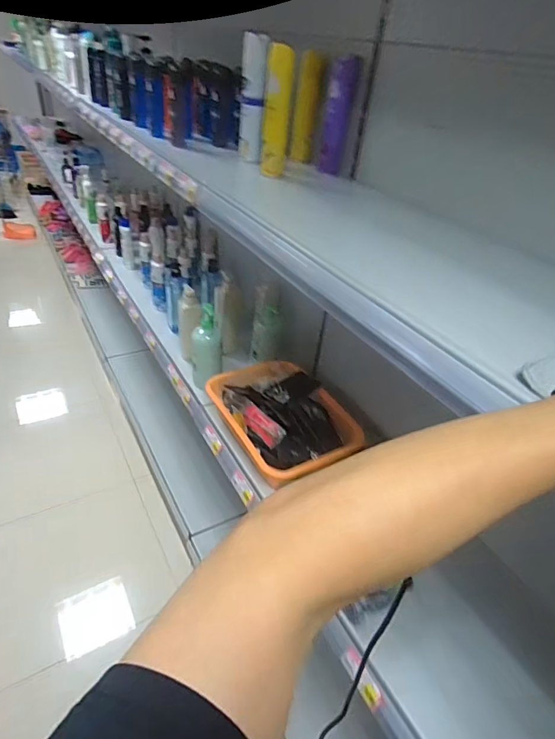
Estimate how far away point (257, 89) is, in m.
1.01
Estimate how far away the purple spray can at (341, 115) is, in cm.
105.9
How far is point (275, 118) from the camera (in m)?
0.93
